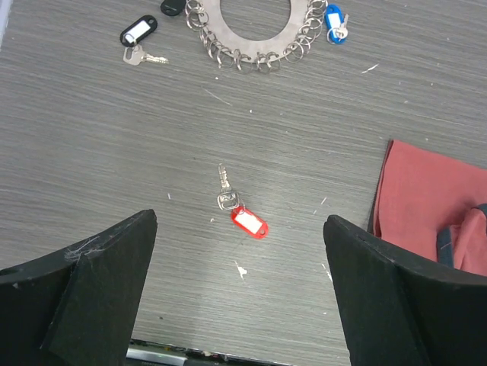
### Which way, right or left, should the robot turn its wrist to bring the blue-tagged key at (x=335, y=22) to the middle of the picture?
right

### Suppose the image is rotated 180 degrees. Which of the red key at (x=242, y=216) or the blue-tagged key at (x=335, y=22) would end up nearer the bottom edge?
the blue-tagged key

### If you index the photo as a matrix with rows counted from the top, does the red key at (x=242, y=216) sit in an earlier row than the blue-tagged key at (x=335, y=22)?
no

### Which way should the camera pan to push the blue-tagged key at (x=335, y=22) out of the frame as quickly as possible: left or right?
left

